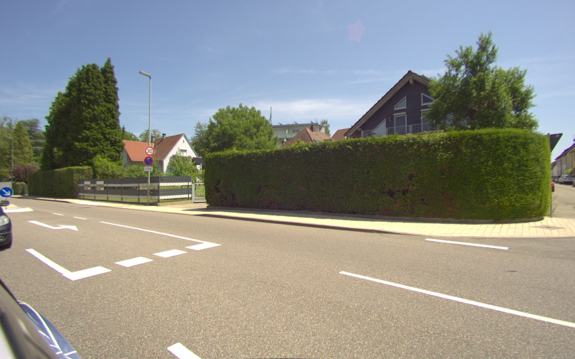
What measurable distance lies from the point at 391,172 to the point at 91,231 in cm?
971

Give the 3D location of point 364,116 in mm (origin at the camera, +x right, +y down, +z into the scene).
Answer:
(6384, -4733, 23523)

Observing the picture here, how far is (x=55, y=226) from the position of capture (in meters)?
10.7

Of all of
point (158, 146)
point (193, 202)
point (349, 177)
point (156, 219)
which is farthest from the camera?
point (158, 146)

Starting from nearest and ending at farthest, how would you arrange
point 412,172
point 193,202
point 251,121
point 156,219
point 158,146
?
1. point 412,172
2. point 156,219
3. point 193,202
4. point 158,146
5. point 251,121

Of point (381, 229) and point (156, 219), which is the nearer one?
point (381, 229)

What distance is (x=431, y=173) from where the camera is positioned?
30.7 ft

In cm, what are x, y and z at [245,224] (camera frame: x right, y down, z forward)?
(-131, 155, 1029)

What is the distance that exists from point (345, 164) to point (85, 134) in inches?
1178

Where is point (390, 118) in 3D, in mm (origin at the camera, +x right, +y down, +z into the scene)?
(8319, -4512, 23136)

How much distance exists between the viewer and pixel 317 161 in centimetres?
1112

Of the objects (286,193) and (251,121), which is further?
(251,121)

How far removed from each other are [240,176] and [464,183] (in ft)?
28.6

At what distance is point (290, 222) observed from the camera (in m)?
9.82

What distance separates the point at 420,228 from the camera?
28.1 ft

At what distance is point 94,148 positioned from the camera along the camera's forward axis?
98.6 feet

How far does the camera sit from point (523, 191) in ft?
31.0

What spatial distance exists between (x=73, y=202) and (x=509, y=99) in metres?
28.9

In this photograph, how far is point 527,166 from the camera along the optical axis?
953 cm

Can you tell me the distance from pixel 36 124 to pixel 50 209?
224ft

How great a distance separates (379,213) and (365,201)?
58cm

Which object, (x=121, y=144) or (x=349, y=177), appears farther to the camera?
(x=121, y=144)

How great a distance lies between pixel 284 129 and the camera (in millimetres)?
70457
